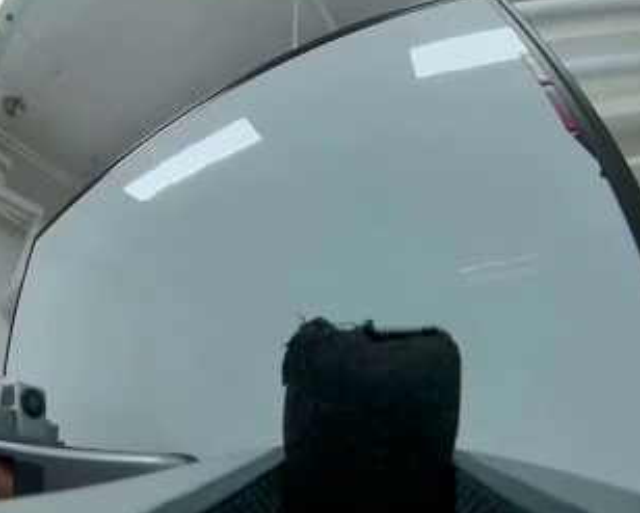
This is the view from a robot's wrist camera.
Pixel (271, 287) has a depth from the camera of 289 mm.
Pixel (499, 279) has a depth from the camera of 192 mm.
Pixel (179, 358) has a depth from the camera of 313 mm.
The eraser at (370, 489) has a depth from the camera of 77 mm.
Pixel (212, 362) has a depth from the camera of 287 mm.
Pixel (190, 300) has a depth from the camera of 341 mm.
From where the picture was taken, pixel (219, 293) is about 321 mm away.
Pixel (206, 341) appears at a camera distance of 302 mm.
